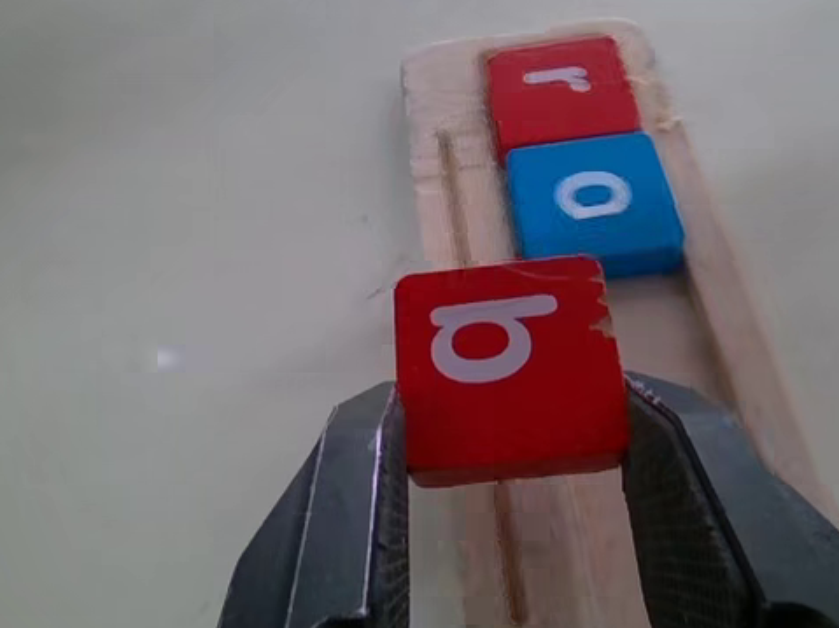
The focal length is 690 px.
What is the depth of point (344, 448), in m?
0.077
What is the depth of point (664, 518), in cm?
7.7
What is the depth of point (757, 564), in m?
0.060
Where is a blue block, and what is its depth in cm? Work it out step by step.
Position in the image: (591, 196)
Opposite edges: (515, 219), (673, 199)
Size in the image = sqrt((673 - 515)^2 + (219 - 199)^2) = 159 px
Actual size ≈ 2.9 cm
Depth = focal length * actual size / size in the image = 690 * 2.9 / 159 = 12.6 cm
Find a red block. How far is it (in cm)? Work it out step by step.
Position in the image: (505, 348)
Opposite edges: (397, 382), (617, 360)
Size in the image = sqrt((617 - 397)^2 + (382 - 360)^2) = 221 px
Actual size ≈ 3.0 cm
Depth = focal length * actual size / size in the image = 690 * 3.0 / 221 = 9.4 cm
